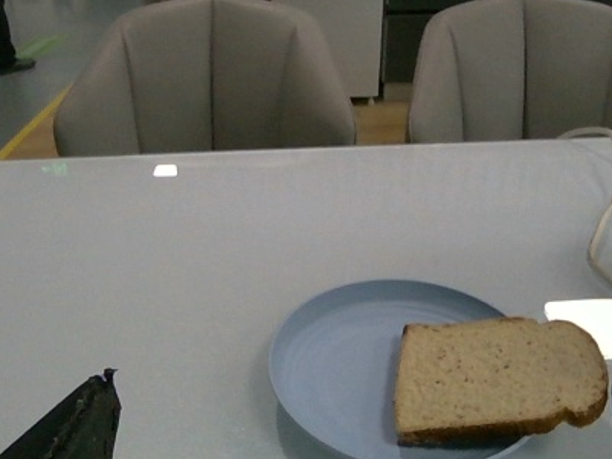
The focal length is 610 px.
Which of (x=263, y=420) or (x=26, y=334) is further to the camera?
(x=26, y=334)

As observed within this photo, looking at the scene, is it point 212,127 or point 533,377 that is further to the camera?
point 212,127

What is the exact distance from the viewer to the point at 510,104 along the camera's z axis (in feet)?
3.356

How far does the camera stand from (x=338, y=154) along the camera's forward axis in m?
0.842

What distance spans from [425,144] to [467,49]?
19.6 centimetres

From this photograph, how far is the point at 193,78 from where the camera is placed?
1011 mm

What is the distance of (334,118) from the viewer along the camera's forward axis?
934mm

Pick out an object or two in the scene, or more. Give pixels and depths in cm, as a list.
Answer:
- plate [331, 353]: 47.9 cm

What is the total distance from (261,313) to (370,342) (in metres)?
0.099

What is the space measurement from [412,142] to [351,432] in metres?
0.596

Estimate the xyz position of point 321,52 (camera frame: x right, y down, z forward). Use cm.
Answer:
(2.4, -28.3, 97.9)

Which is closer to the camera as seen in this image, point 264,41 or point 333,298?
point 333,298

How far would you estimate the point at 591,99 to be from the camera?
1.012 meters

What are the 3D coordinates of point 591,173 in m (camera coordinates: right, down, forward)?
(0.358, -0.071, 0.770)

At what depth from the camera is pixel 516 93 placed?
102.7 centimetres

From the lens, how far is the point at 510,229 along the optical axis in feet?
2.133

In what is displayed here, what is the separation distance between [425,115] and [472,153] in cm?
12.9

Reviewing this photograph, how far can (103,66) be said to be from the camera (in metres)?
0.981
